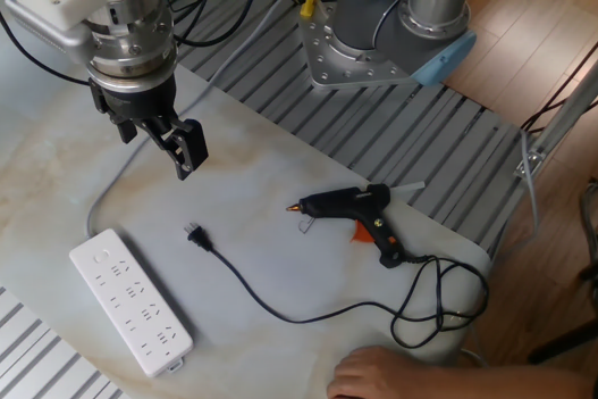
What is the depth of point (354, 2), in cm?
91.6
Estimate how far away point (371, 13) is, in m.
0.91
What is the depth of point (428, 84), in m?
0.91
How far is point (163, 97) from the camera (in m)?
0.53
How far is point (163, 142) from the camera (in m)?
0.57
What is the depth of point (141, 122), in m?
0.56
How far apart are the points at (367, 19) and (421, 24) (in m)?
0.12
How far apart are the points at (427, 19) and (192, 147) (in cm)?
47.5
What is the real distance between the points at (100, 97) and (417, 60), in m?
0.54
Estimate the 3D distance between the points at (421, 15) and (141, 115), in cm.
51.0
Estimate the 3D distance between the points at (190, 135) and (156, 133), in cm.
4.5
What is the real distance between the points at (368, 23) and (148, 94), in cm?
55.2
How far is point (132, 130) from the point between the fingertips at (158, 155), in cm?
4.6
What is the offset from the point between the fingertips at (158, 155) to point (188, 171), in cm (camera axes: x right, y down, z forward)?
4.2, 2.2, -3.5
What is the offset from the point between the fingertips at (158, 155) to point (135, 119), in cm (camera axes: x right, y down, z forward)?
-1.3, -3.3, -6.4
